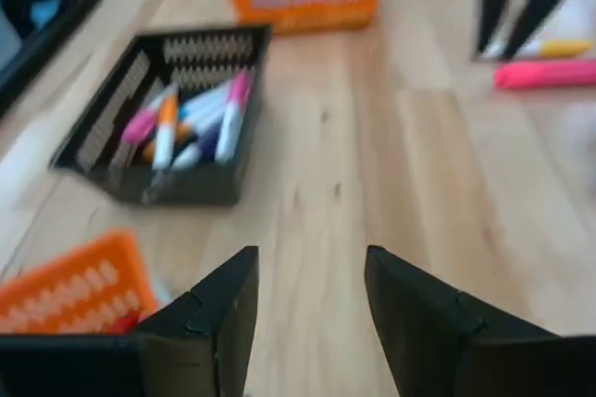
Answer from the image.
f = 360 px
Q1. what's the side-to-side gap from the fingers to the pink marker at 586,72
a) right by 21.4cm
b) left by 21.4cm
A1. a)

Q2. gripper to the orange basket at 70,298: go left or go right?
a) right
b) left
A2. b)

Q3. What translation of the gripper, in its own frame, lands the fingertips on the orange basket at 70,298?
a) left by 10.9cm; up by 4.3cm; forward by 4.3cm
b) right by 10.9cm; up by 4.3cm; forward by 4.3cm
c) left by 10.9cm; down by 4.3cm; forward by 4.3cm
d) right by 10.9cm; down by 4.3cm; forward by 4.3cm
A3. c)

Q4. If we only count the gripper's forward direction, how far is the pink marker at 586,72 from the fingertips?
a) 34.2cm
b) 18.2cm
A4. b)

